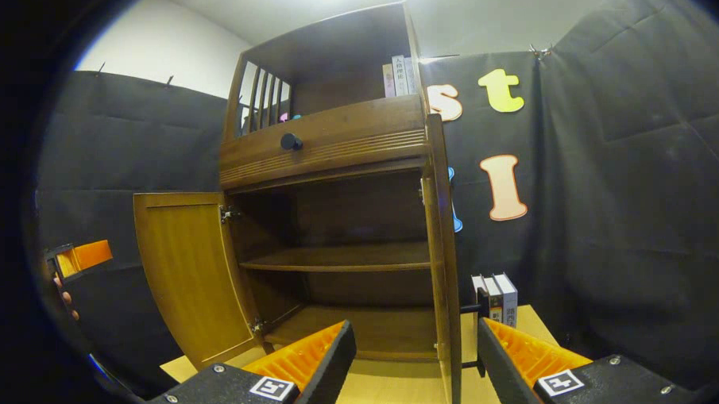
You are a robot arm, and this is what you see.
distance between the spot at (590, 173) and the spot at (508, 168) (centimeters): 39.4
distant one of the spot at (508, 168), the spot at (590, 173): spot at (508, 168)
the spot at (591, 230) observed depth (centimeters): 54.7
